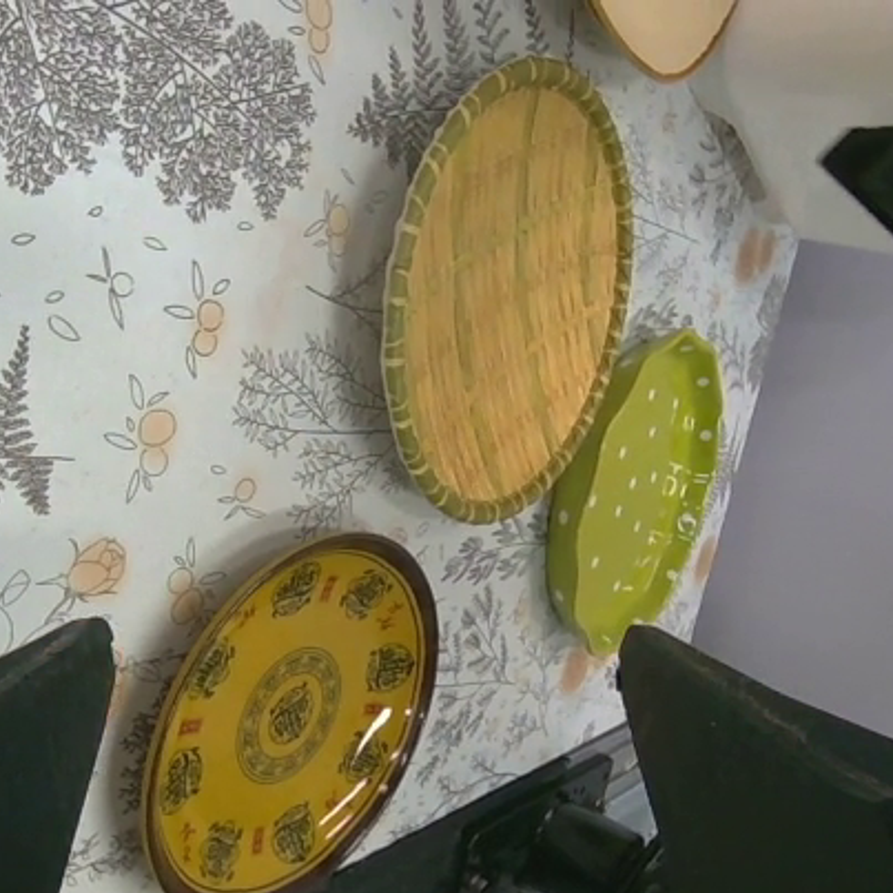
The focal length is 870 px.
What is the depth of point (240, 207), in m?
0.252
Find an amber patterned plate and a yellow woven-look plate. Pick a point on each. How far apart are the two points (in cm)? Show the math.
Amber patterned plate: at (298, 699), depth ≈ 33.1 cm
Yellow woven-look plate: at (510, 264), depth ≈ 35.3 cm
Offset in the image plane ≈ 19.2 cm
Depth offset = 35.3 - 33.1 = 2.2 cm
Total distance = √(offset in the image plane² + depth offset²) = √(19.2² + 2.2²) = 19.3 cm
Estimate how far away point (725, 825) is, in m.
0.105
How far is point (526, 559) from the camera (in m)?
0.457
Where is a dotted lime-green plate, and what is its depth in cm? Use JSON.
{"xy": [634, 493], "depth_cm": 52.3}
